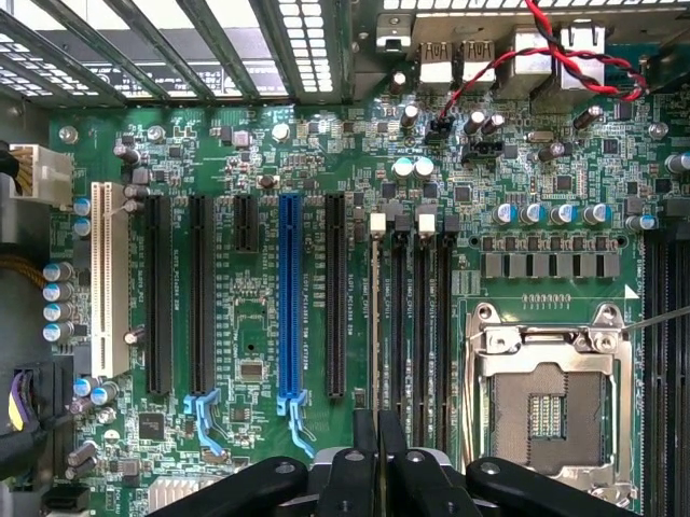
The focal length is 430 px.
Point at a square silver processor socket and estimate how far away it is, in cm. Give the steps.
Position in the image: (544, 408)
Opposite edges: (470, 403), (631, 405)
Size in pixels = sqrt((631 - 470)^2 + (405 - 403)^2) = 161 px
Real size ≈ 7.3 cm
Depth = focal length * real size / size in pixels = 430 * 7.3 / 161 = 19.5 cm
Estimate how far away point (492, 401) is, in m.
0.191
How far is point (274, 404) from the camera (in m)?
0.197
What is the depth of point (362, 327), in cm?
19.5
